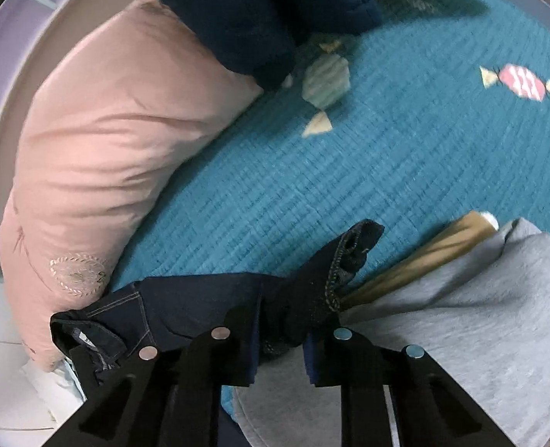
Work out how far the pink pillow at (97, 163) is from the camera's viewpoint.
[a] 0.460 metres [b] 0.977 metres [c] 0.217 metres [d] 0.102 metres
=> c
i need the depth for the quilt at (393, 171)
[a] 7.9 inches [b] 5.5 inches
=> a
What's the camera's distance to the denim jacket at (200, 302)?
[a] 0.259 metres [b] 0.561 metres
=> a
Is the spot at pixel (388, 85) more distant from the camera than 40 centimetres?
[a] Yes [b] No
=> b
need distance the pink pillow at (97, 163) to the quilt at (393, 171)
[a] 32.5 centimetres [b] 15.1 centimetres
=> a
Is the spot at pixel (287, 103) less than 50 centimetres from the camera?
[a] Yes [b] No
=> a
